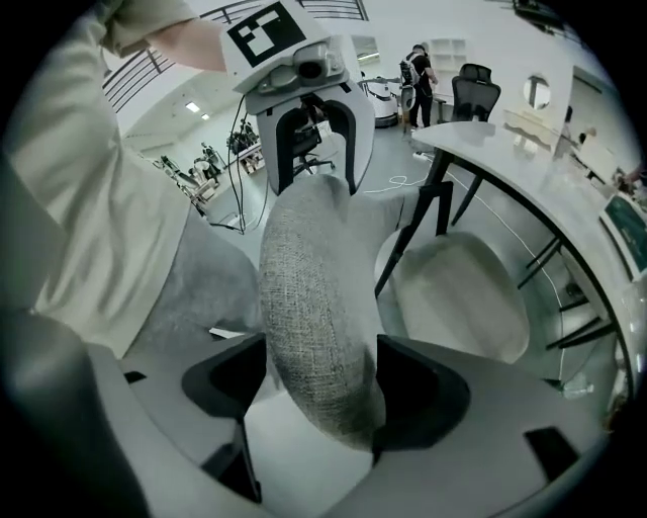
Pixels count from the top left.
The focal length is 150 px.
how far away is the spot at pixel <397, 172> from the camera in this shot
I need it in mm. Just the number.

1486

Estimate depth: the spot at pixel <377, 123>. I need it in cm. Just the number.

251.3

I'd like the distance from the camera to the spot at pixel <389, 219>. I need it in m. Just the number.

0.325

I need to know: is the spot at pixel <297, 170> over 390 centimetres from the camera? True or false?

false

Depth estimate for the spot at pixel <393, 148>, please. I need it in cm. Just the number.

187.7

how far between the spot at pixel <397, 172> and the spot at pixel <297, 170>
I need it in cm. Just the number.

125.7

